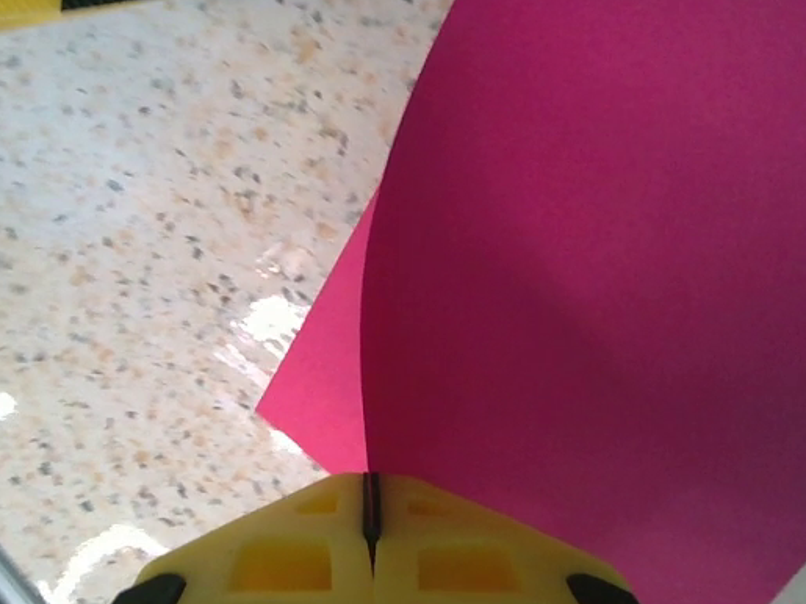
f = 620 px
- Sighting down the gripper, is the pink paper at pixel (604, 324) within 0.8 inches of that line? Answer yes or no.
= No
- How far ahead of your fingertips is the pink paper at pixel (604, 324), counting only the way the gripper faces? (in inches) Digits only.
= 1.0
